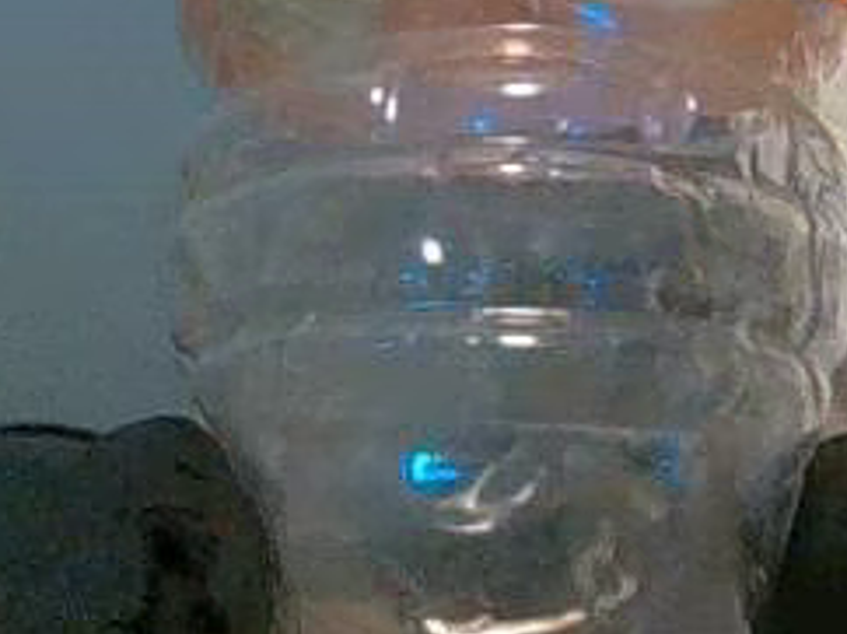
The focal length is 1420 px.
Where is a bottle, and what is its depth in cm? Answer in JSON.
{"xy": [519, 271], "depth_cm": 8.6}
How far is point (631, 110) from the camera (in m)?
0.087
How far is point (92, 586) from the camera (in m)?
0.076
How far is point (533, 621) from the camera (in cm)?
8.8
